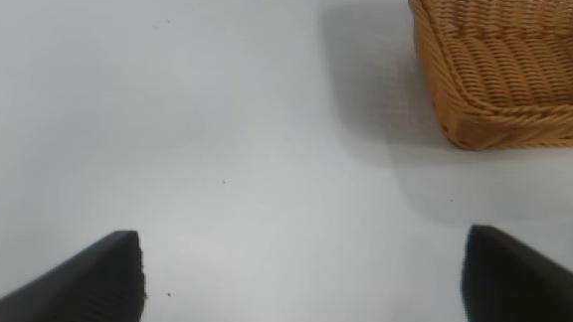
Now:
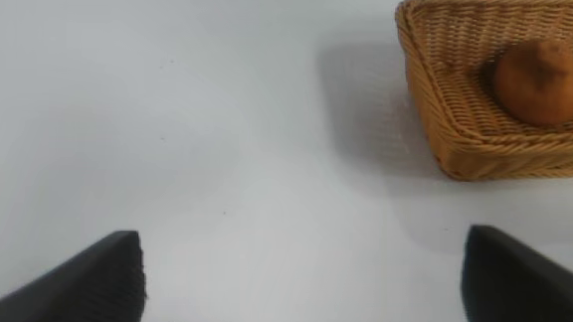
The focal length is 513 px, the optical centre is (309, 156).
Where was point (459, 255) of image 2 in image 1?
[463, 228]
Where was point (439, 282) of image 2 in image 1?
[442, 255]
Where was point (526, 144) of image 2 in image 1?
[539, 115]
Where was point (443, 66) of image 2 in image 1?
[453, 28]
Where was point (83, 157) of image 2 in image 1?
[76, 122]
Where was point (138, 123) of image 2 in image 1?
[133, 87]
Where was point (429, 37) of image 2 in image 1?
out of view
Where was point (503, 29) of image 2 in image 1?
out of view
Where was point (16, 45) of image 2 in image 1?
[3, 1]
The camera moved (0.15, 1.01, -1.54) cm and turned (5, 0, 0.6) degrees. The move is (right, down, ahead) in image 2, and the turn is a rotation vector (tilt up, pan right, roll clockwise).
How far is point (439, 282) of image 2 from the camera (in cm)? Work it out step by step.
In image 1: (442, 255)
Lens distortion: small
Corrected for the turn = (442, 255) rotated by (-5, 0, -0.6) degrees = (446, 301)
Parallax in y = 301 − 282 = 19 px
Pixels from centre = 301 − 156 = 145 px
Depth = (focal length × move down − pixels from centre × move ahead) ÷ parallax = (513 × 1.01 − 145 × (-1.54)) ÷ 19 = (518.13 − (-223.3)) ÷ 19 = 741.43 ÷ 19 = 39.0 cm
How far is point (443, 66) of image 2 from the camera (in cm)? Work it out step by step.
In image 1: (453, 28)
Lens distortion: small
Corrected for the turn = (453, 28) rotated by (-5, 0, -0.6) degrees = (449, 73)
Parallax in y = 73 − 66 = 7 px, too small to triangulate
Depth ≈ 52.7 cm
